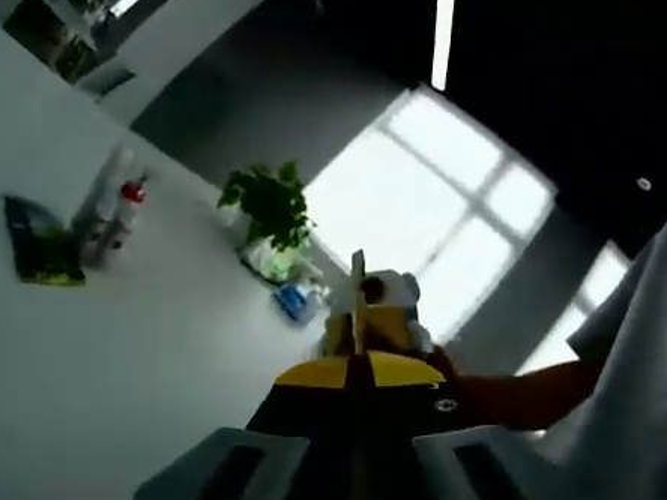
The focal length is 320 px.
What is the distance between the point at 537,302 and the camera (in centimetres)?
227.2

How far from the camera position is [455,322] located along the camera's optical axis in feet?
7.85

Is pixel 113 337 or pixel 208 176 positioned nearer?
pixel 113 337

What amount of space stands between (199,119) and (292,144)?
1.17m

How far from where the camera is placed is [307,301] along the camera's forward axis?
1.07 metres

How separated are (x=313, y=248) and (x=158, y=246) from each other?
2.02 metres

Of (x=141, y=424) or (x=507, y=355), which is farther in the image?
(x=507, y=355)

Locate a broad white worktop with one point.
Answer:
[54, 389]

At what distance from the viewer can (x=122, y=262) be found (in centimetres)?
46.7

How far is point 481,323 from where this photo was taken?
2338 mm

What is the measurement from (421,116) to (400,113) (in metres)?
0.20

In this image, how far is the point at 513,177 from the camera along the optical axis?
97.29 inches

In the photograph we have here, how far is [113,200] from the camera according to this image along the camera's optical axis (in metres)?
0.37

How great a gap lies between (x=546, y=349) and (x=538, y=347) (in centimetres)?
8.1

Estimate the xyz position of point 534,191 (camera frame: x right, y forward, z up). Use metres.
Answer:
(1.790, 2.417, 0.481)

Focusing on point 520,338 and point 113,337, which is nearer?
point 113,337

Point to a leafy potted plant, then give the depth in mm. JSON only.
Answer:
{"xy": [269, 204], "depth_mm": 1209}

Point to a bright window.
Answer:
(437, 201)

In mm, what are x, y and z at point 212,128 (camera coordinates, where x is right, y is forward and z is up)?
(-1277, 2964, 1214)

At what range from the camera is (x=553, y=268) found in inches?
89.90
